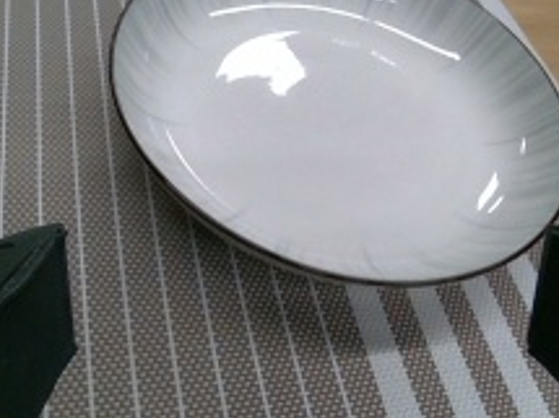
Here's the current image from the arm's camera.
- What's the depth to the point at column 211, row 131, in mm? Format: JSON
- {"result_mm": 221}
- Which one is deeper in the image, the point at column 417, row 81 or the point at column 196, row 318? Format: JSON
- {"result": "point at column 417, row 81"}
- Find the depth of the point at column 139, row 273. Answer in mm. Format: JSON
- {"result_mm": 187}
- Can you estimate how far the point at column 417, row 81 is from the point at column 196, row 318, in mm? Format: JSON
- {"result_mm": 159}
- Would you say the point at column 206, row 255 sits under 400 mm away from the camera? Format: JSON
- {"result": true}
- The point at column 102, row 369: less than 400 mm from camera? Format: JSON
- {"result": true}
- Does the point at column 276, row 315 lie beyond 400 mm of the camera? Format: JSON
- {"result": false}
